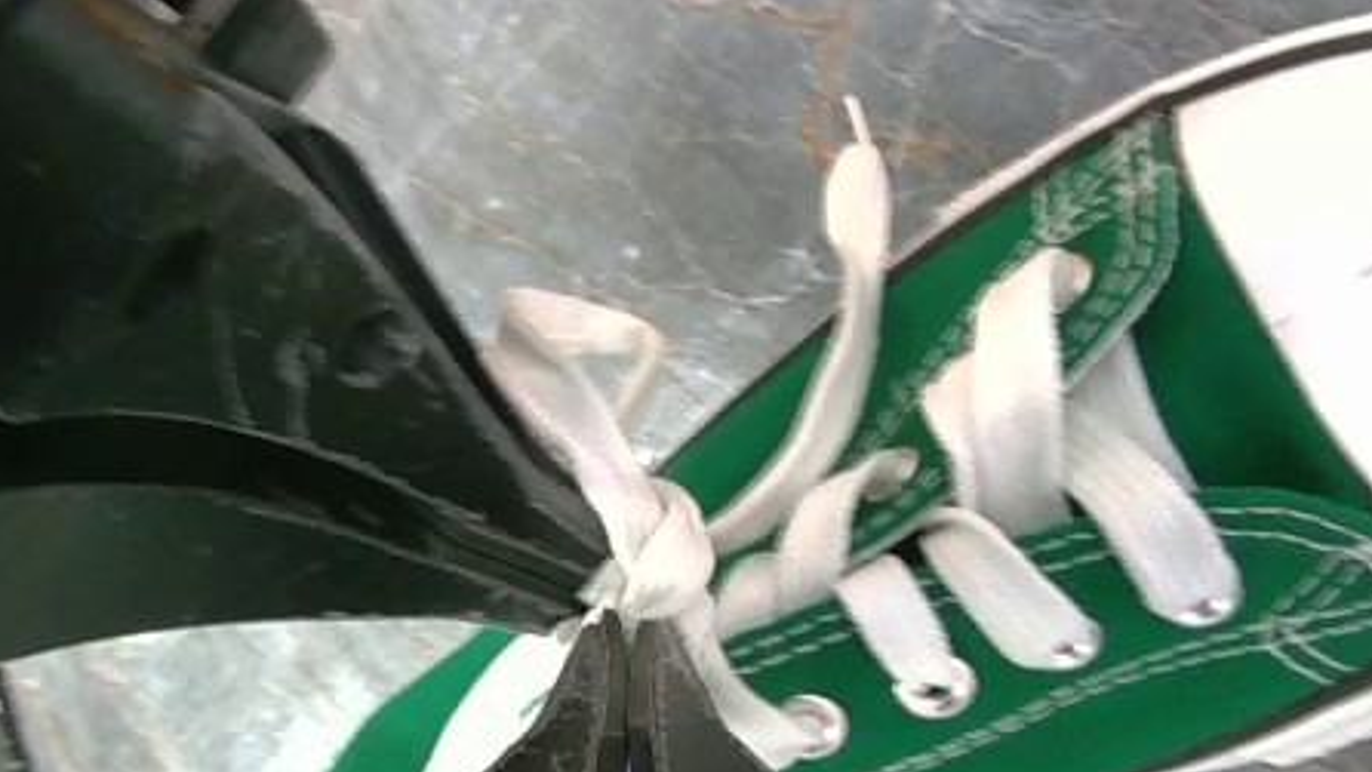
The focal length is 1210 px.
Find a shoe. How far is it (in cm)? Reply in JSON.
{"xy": [1219, 453], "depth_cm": 14.6}
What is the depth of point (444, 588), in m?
0.136
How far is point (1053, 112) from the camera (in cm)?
20.0
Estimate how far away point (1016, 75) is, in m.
0.204
